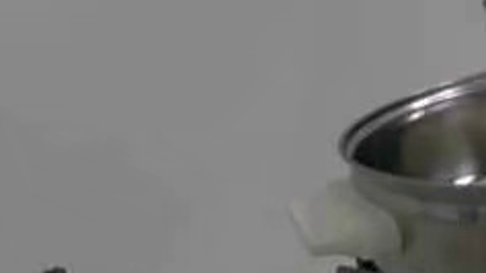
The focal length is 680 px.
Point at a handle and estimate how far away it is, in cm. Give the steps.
Pixel: (347, 226)
Edges: (305, 247), (380, 209)
Apparent size = sqrt((380 - 305)**2 + (247 - 209)**2) = 84 px
Real size ~ 4.3 cm
Depth = focal length * real size / apparent size = 680 * 4.3 / 84 = 34.8 cm
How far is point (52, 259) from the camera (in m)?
0.697
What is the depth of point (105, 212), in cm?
68.9
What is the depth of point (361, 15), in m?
0.657
